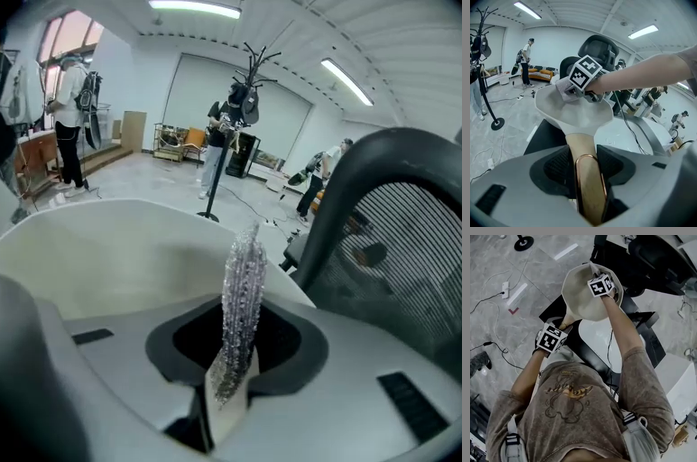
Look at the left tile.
If I drew a straight line from the surface at (x=175, y=117) to the surface at (x=274, y=189), how long would it be?
2.99 m
What's the z-distance of the surface at (x=274, y=189) from the camera?
3.22 m
Distance of the surface at (x=153, y=159) relative to the surface at (x=295, y=154)?
3.56 m
What's the as-the-crow-flies distance from the surface at (x=332, y=118) to the surface at (x=193, y=163)?
3.90 m
For this image, determine the depth of the surface at (x=175, y=117).
2.55 m
How far from the camera would you say the surface at (x=295, y=154) is?
3.15 m
